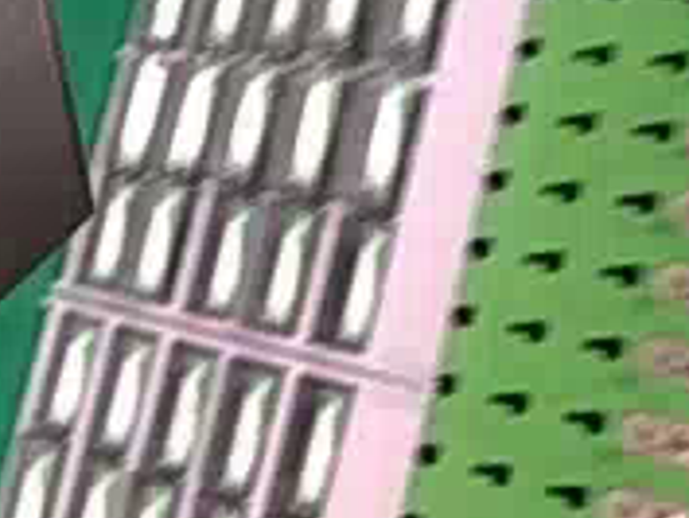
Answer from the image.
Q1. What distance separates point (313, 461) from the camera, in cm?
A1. About 45.0 cm.

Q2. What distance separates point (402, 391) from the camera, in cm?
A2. About 52.6 cm.

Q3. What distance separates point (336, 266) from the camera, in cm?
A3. About 46.9 cm.

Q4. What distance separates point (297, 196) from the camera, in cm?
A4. About 47.6 cm.

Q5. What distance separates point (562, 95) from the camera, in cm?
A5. About 61.2 cm.

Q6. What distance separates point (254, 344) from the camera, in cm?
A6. About 47.6 cm.

